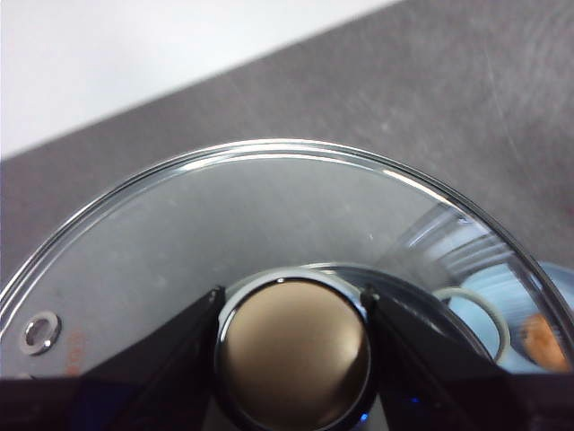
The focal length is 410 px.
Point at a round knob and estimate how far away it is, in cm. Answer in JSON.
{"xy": [296, 356], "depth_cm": 10.1}
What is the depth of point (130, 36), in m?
0.608
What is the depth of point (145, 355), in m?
0.087
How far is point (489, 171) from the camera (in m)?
0.558
